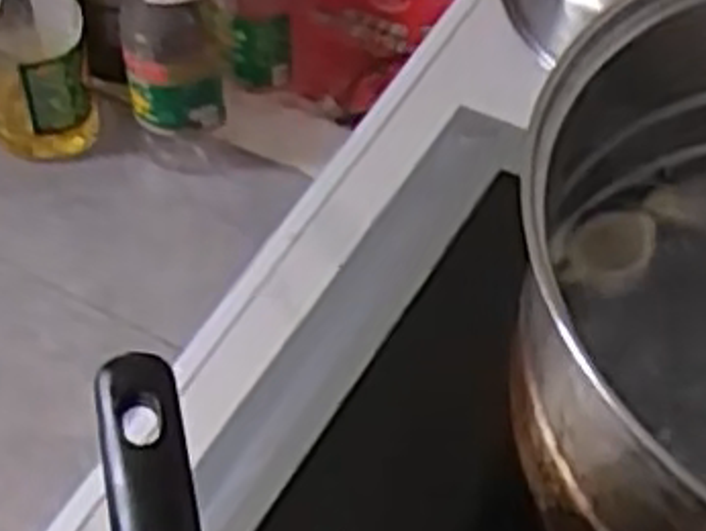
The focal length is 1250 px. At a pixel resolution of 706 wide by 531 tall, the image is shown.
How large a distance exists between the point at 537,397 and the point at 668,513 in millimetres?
85

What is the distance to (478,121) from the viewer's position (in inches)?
31.78

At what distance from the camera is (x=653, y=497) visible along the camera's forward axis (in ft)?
1.417

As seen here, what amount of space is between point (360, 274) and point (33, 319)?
1.081m

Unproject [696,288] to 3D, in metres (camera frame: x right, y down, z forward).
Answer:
(0.154, 0.010, 0.585)

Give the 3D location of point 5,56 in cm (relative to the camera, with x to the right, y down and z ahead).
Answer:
(-52.1, -31.4, 182.8)

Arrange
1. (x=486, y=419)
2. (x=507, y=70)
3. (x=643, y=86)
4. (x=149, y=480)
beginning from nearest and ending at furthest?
1. (x=149, y=480)
2. (x=643, y=86)
3. (x=486, y=419)
4. (x=507, y=70)

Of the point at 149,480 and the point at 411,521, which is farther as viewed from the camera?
the point at 411,521

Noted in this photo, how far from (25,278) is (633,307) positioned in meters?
1.298

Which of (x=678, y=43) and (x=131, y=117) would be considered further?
(x=131, y=117)

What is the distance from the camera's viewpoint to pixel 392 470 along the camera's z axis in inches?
29.96

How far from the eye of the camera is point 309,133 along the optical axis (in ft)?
6.310

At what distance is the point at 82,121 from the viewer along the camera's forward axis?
182.7 centimetres

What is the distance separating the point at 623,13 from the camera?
0.520 meters

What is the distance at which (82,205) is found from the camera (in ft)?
5.865

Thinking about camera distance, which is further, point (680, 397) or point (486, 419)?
point (486, 419)

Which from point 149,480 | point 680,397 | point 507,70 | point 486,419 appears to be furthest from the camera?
point 507,70

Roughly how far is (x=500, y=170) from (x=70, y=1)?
46.51 inches

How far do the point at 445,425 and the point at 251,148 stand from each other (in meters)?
1.242

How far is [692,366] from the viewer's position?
21.92 inches

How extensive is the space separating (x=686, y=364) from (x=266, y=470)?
0.743 feet

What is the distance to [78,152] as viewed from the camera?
6.180ft

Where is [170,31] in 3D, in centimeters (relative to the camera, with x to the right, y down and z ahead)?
(-25.8, -33.2, 175.1)
